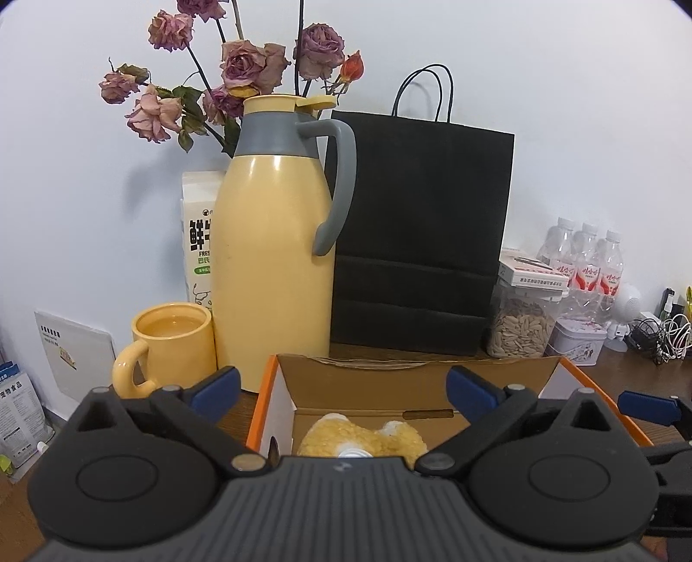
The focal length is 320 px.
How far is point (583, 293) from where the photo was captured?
1.536 feet

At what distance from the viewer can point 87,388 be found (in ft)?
2.457

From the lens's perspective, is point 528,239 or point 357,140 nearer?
point 357,140

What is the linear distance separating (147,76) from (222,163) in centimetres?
22.0

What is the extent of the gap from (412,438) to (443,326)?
24.7cm

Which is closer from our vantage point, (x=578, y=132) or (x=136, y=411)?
(x=136, y=411)

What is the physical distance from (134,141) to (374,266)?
55.7cm

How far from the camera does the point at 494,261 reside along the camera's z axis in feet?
1.341

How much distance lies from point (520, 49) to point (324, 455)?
2.167 ft

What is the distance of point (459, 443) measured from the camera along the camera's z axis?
66 mm

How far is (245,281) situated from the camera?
11.83 inches

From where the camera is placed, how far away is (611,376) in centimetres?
38.7

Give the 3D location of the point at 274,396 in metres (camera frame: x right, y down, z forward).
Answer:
(-0.056, 0.088, 0.249)

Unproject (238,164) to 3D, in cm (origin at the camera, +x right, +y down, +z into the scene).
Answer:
(-10.2, -12.1, 28.7)

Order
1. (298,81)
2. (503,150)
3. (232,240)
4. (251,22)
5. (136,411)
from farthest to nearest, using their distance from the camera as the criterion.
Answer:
(251,22), (503,150), (298,81), (232,240), (136,411)

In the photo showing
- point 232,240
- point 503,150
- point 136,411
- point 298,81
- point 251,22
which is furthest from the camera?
point 251,22

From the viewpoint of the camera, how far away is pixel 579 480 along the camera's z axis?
4.3 cm

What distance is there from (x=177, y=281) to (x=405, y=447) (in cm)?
56.2

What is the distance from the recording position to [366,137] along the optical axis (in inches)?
15.53

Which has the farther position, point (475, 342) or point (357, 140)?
point (475, 342)

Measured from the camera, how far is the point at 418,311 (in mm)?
445

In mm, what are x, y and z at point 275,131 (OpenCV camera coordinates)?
(-65, -150, 278)

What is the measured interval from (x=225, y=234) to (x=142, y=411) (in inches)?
9.40
